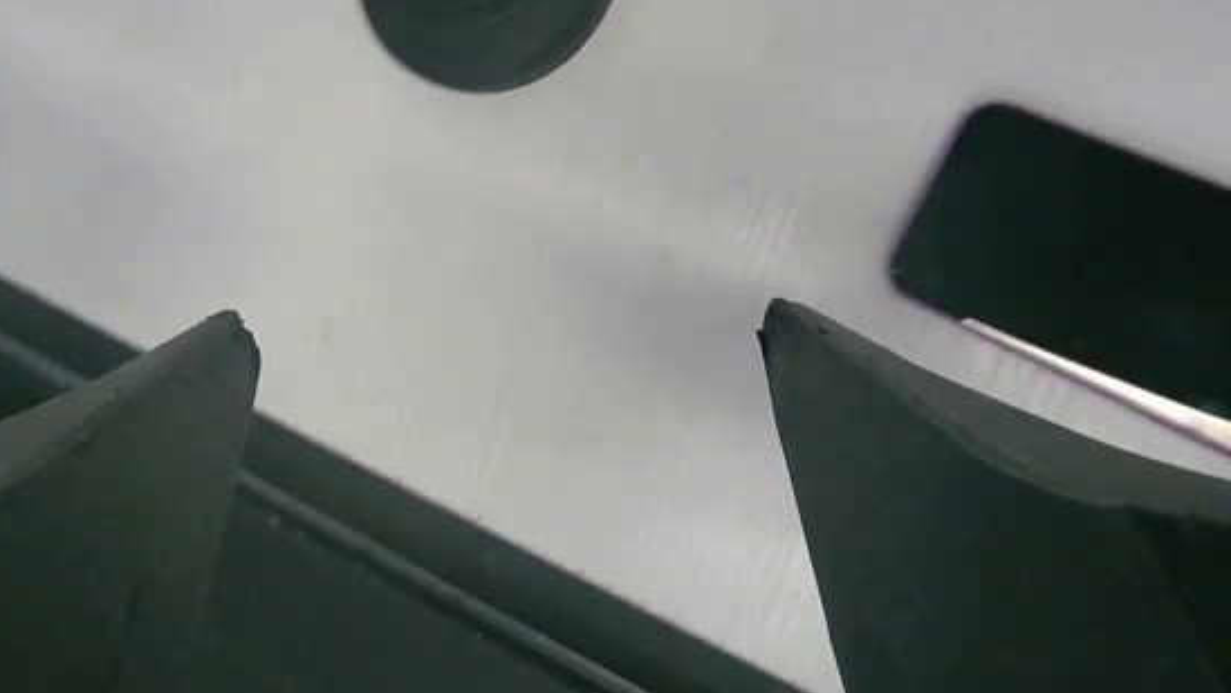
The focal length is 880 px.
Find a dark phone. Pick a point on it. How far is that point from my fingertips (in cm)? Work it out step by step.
Where the fingertips would meet: at (507, 324), depth ≈ 14.9 cm
Dark phone: at (1054, 236), depth ≈ 26.7 cm
Ahead = object depth - fingertip depth = 26.7 - 14.9 = 11.8 cm
Right of the fingertips ≈ 16.7 cm
Down from the fingertips ≈ -1.3 cm
Distance = √(ahead² + right² + down²) = √(11.8² + 16.7² + (-1.3)²) = 20.5 cm
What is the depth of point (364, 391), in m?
0.363
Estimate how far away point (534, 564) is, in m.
0.336
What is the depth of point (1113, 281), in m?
0.260
